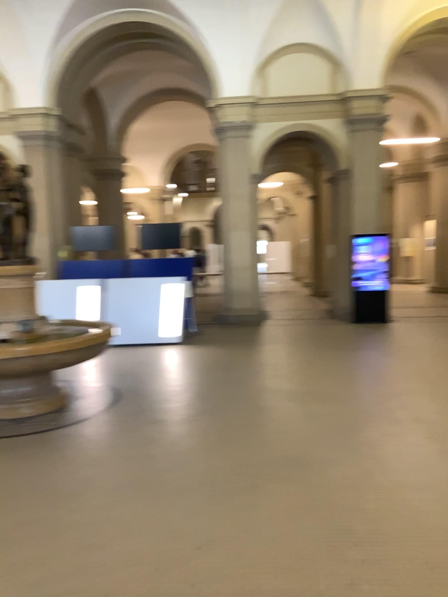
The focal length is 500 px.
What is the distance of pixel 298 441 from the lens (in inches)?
161

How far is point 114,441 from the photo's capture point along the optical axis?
418 cm

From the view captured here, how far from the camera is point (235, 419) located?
4605mm

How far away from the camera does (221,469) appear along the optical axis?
3.59 metres

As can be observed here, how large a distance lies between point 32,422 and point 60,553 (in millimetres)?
2142

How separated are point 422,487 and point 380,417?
4.29ft

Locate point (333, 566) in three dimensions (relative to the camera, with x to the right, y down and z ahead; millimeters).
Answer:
(548, 1361, 2473)

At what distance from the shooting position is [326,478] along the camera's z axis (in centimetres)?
341

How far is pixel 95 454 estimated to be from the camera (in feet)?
12.8

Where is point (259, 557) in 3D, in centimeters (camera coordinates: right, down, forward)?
(18, 137, 257)

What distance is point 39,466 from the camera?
3.74 metres

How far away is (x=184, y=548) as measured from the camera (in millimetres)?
2670

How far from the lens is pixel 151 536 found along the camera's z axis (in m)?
2.78

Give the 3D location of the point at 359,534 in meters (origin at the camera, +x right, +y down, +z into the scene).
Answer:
(0.75, 1.33, 2.74)
